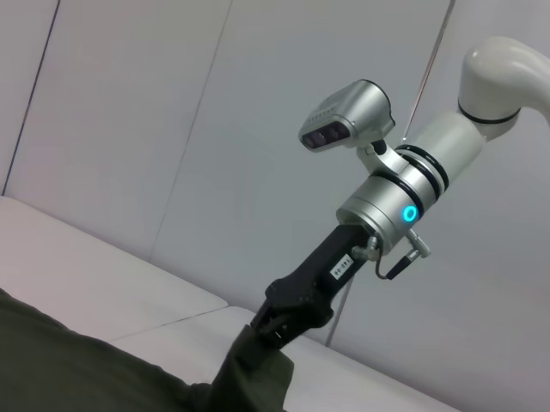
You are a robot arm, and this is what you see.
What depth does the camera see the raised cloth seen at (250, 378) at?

roughly 48.3cm

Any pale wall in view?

yes

